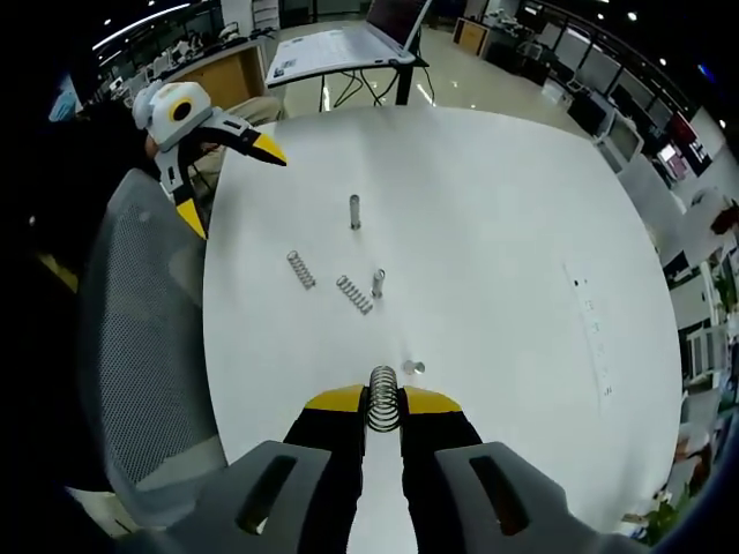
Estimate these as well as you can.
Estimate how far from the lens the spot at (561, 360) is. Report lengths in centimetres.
That's 27.8 cm.
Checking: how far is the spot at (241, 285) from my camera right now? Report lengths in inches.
Approximately 11.3 in.
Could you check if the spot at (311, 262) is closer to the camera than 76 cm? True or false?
true
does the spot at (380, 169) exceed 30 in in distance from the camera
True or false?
false
